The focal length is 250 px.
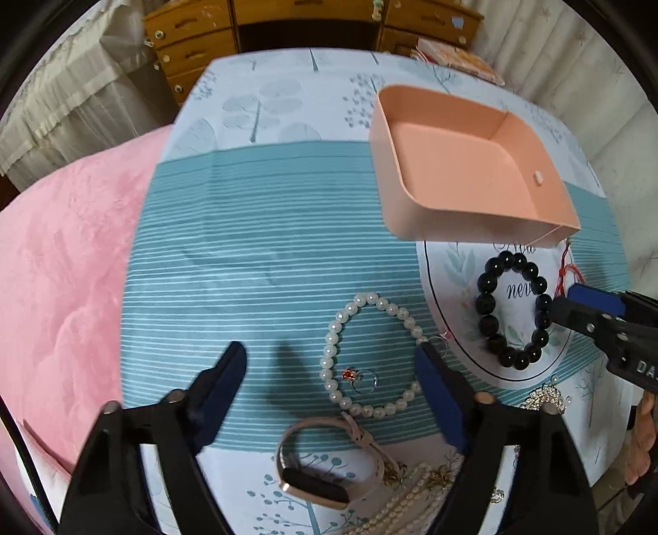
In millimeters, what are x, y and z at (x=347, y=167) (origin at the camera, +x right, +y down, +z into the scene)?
(15, -87, 184)

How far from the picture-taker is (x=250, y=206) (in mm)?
172

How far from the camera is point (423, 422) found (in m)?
0.139

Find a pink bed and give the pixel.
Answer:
[61, 268]

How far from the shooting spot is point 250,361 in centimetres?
14.5

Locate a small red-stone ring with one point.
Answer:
[362,377]

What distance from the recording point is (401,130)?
0.196 metres

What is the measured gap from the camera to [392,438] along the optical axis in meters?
0.136

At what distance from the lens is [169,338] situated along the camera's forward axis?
0.478 feet

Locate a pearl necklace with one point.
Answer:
(403, 502)

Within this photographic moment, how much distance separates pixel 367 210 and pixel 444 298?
82 millimetres

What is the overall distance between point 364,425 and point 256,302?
0.103 m

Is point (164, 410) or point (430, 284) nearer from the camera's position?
point (164, 410)

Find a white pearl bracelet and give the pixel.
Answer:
(333, 333)

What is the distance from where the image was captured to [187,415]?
0.064 meters

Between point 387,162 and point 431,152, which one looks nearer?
point 387,162

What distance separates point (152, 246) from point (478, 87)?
0.453m

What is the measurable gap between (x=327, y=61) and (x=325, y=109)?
0.379 ft

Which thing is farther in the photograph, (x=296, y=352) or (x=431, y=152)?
(x=431, y=152)

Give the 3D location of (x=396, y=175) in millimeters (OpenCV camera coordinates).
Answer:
(40, -60, 134)

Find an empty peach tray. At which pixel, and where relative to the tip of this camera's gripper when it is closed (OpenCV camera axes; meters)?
(460, 164), offset (0.122, -0.140, 0.061)

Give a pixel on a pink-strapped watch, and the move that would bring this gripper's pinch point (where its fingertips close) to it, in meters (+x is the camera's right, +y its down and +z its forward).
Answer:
(324, 465), offset (-0.002, 0.083, -0.001)

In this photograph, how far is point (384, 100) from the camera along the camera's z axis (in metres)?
0.164
